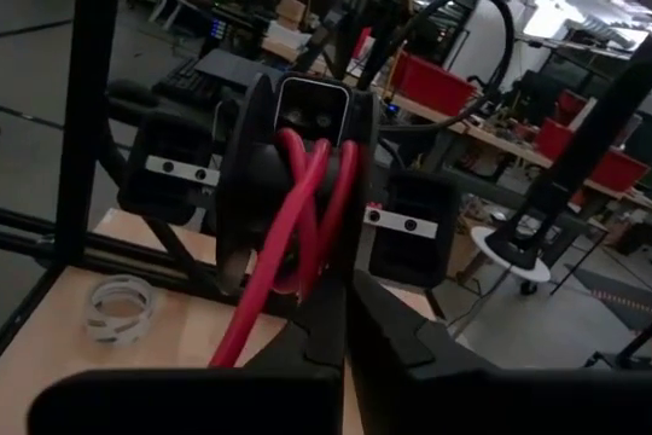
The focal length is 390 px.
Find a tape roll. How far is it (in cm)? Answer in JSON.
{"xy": [116, 330], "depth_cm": 53.4}
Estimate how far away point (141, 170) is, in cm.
22.8
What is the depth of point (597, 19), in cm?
447.6
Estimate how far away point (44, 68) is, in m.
3.08
